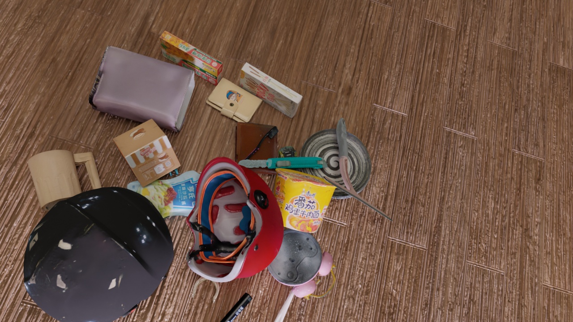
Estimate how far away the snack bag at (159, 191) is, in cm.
89.2
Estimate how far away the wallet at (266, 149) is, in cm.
96.5
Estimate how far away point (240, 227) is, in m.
0.751
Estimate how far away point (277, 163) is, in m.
0.924
